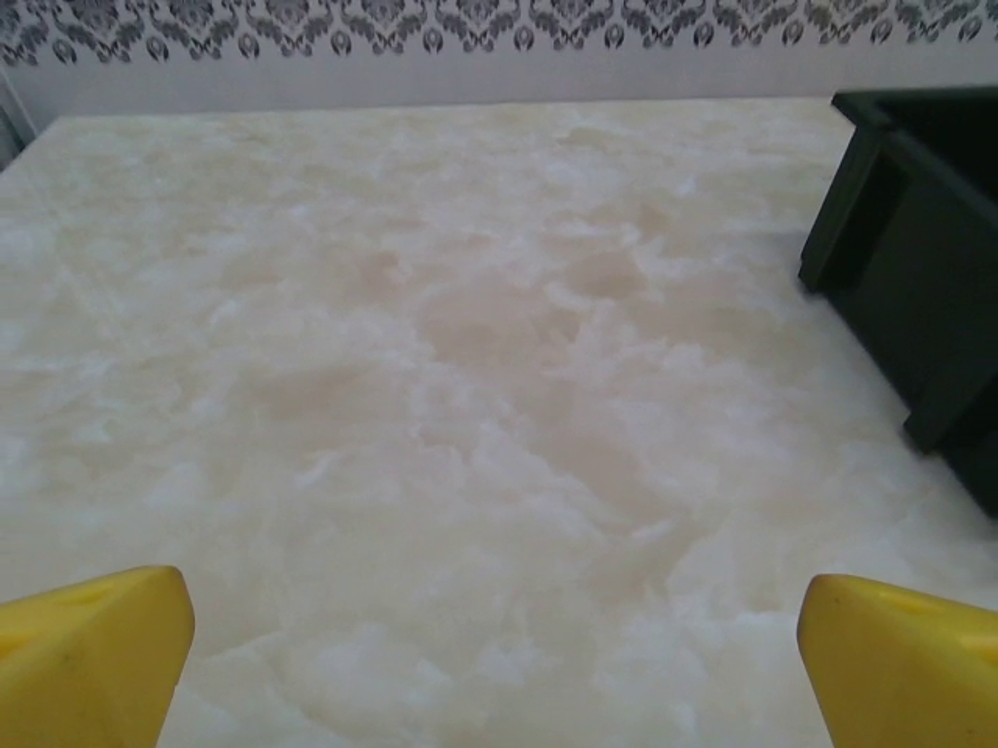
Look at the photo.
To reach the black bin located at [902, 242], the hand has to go right.
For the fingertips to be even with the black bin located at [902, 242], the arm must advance 160 mm.
